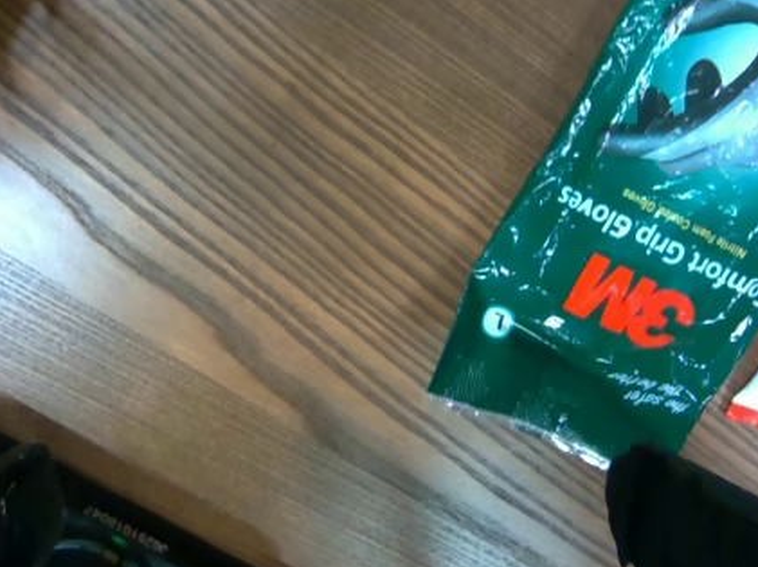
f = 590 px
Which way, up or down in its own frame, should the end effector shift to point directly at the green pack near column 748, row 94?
up
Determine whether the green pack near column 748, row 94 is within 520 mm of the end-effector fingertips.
yep
